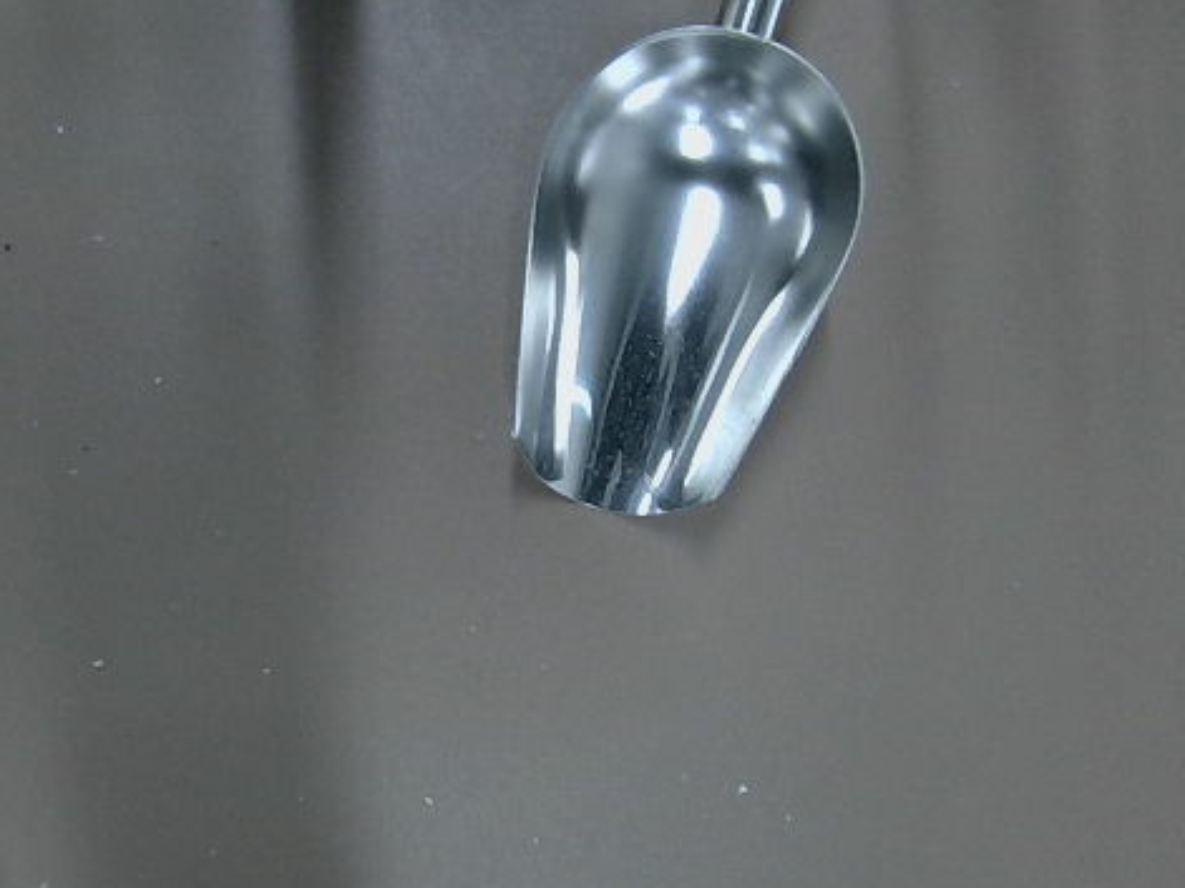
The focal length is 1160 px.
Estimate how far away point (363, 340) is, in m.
0.389
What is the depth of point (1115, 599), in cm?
38.3
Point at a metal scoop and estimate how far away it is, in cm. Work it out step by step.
Position in the image: (695, 220)
Endpoints: (542, 178), (850, 240)
Apparent span = √((850 - 542)² + (240 - 178)²) = 314 px
Real span ≈ 9.5 cm
Depth = focal length · real span / apparent span = 1160 · 9.5 / 314 = 35.1 cm
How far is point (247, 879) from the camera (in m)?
0.383
